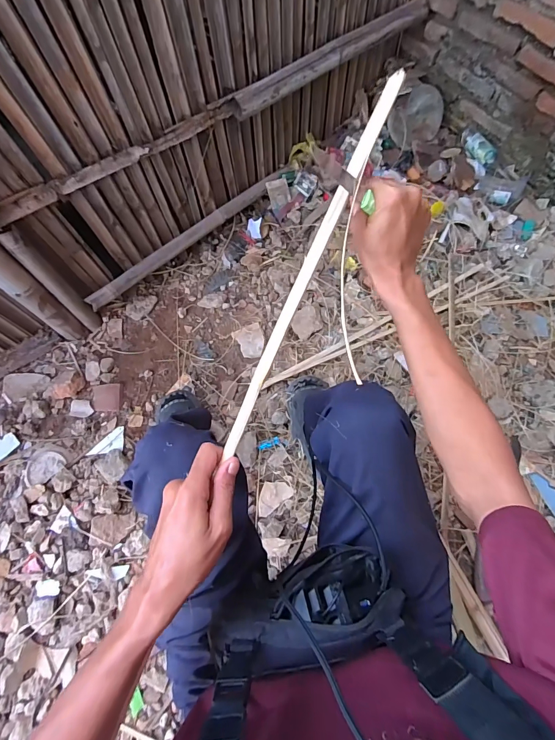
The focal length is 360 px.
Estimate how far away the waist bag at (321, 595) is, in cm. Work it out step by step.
Opposite edges: (215, 662), (389, 579)
True span: about 23.1 cm
Span in pixels = sqrt((389 - 215)^2 + (662 - 579)^2) = 193 px
Distance = focal length * true span / span in pixels = 360 * 23.1 / 193 = 43.1 cm
